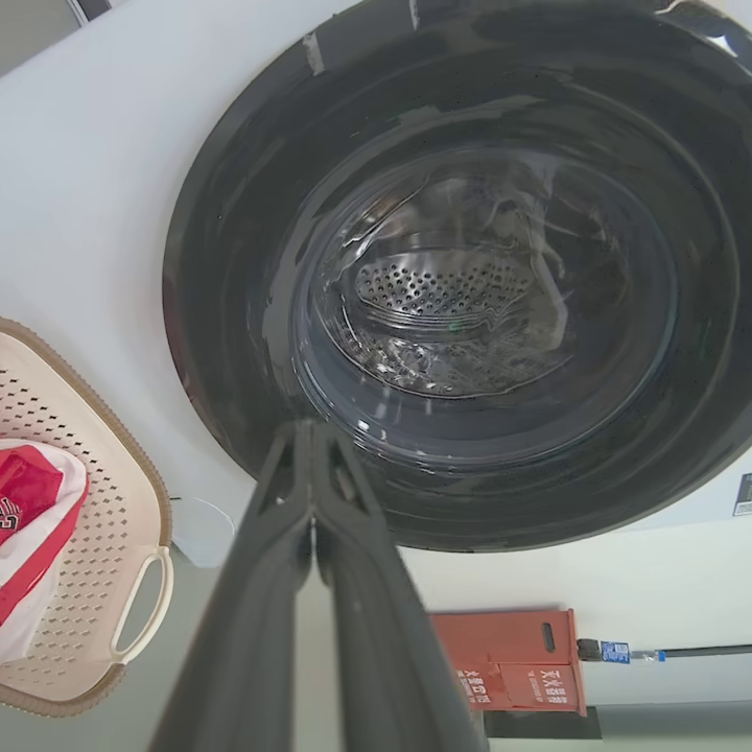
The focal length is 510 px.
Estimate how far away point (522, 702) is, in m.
1.480
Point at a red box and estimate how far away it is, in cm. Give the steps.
Position in the image: (512, 651)
Opposite edges: (507, 612), (510, 709)
Size in pixels = √((510 - 507)² + (709 - 612)²) = 97 px
Actual size ≈ 29.1 cm
Distance from the camera = focal length · actual size / size in pixels = 510 · 29.1 / 97 = 153.0 cm
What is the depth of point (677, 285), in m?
0.362
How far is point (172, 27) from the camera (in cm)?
31.2
